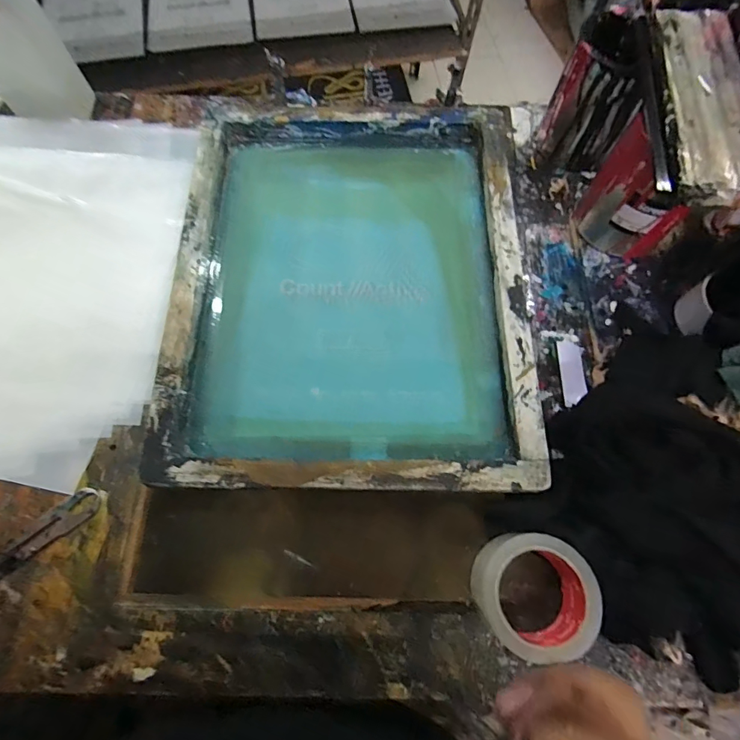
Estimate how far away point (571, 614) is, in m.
0.365
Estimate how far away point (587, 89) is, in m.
0.496
